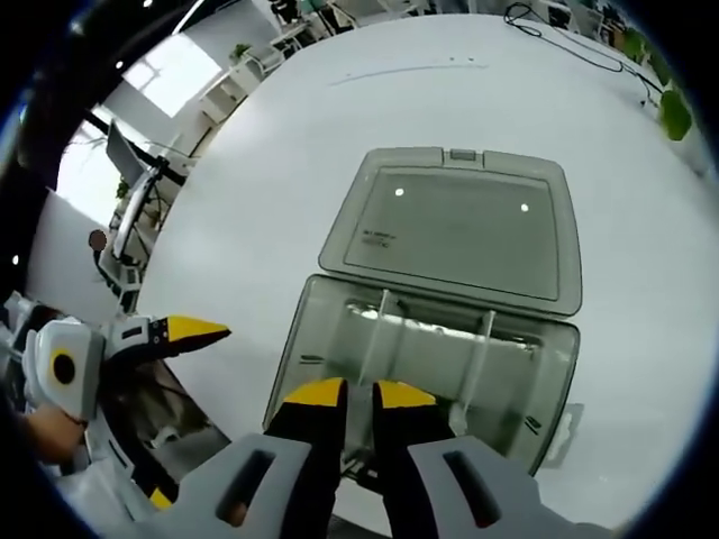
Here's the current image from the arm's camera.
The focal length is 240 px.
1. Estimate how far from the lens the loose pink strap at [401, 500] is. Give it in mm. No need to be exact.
No loose pink strap in view, so I can't say.
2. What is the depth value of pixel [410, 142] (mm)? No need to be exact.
217 millimeters
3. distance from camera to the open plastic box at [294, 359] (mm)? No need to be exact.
143 millimeters
